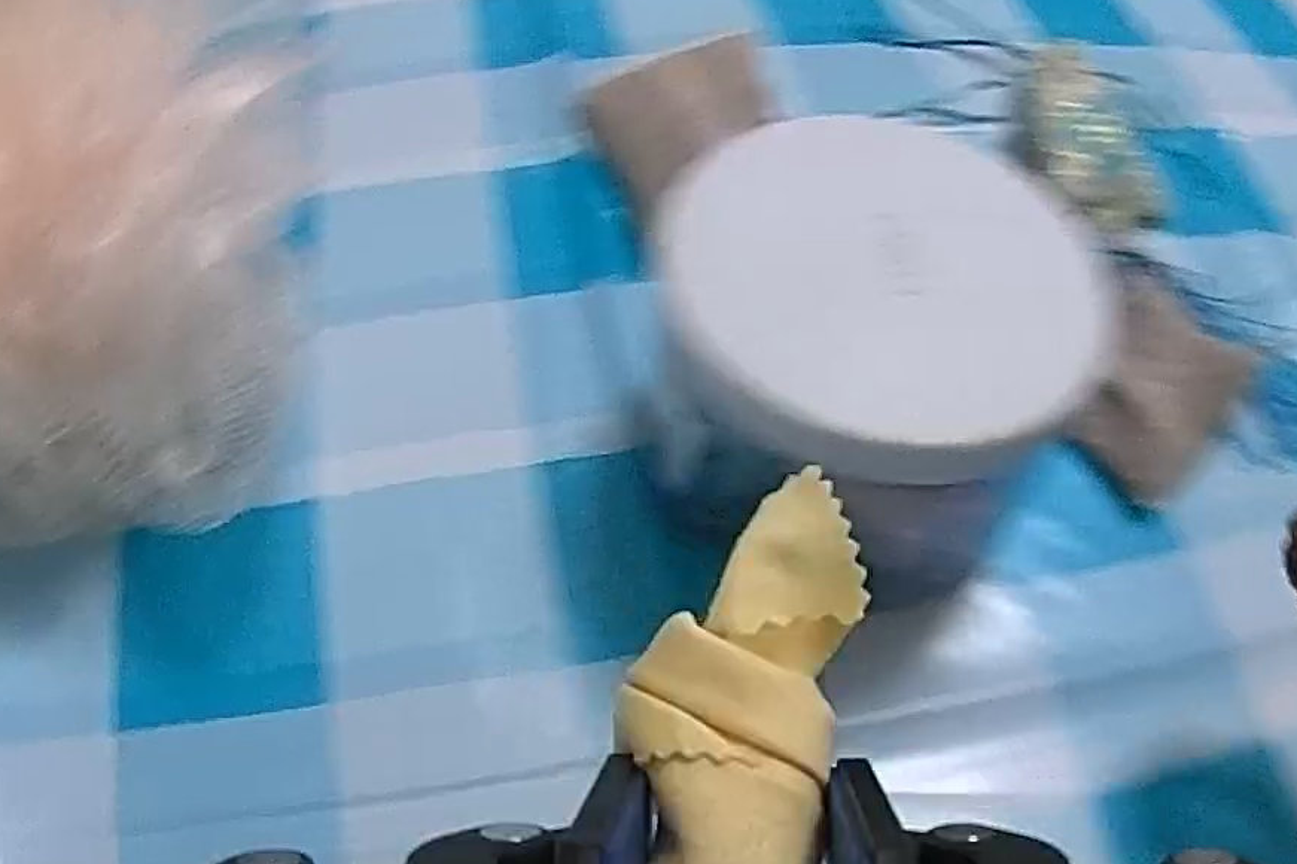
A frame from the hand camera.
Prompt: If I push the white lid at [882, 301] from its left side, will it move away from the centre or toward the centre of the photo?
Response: away from the centre

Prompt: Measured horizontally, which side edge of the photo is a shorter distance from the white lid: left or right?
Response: right

